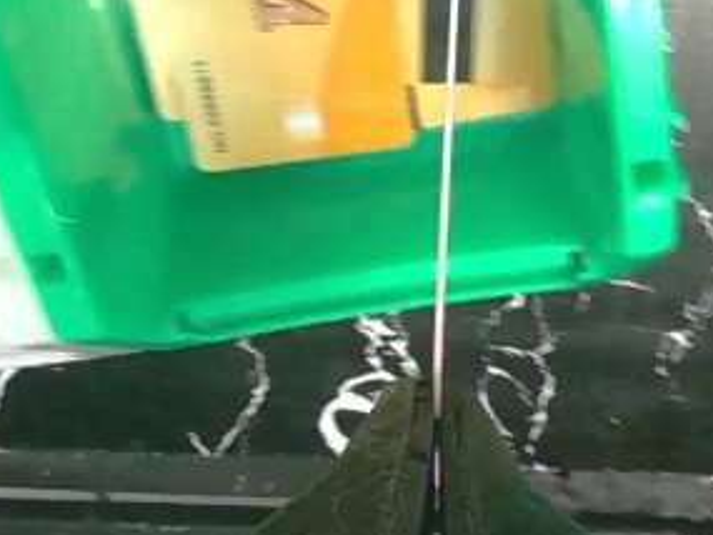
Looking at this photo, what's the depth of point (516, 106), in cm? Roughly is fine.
Roughly 27 centimeters.
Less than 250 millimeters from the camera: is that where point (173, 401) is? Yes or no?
No
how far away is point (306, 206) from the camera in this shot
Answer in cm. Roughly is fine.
It's about 27 centimeters away.
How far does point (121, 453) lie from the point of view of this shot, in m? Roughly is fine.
Roughly 0.34 meters from the viewpoint.
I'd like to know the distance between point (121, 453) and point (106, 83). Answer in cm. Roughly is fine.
My estimate is 14 centimeters.
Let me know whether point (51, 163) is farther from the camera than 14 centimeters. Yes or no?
Yes
